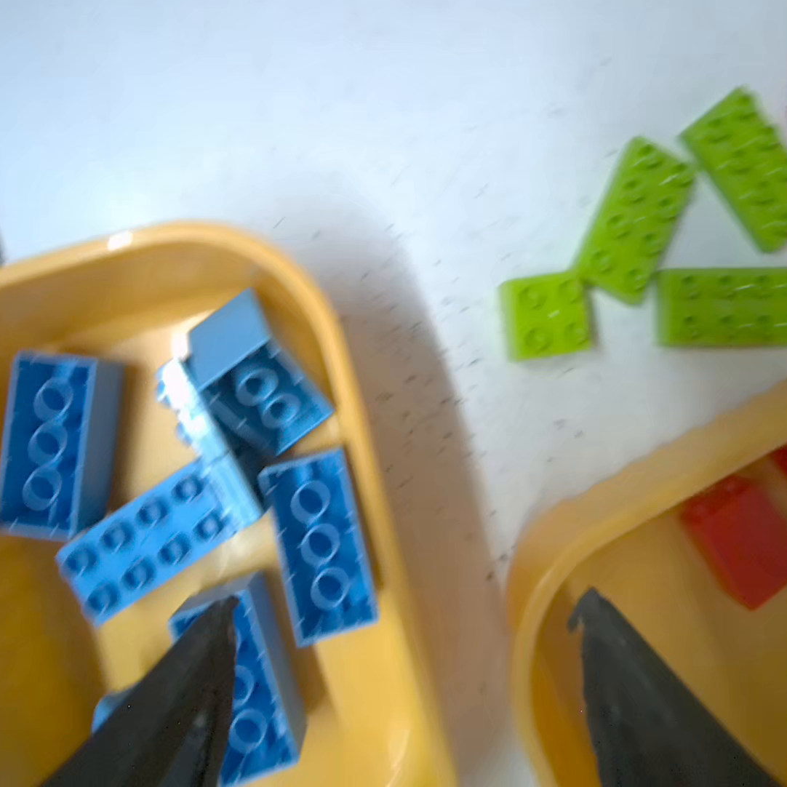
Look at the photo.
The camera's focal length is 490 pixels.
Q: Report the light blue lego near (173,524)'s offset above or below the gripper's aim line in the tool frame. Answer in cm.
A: Down 5.6 cm.
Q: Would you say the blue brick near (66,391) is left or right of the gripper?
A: Left.
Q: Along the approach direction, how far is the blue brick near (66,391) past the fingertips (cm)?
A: Approx. 10.2 cm.
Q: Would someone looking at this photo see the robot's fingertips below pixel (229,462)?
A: Yes.
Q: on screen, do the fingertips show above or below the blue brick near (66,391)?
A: Below.
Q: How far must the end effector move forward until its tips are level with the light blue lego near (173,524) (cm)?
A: Approx. 7.8 cm.
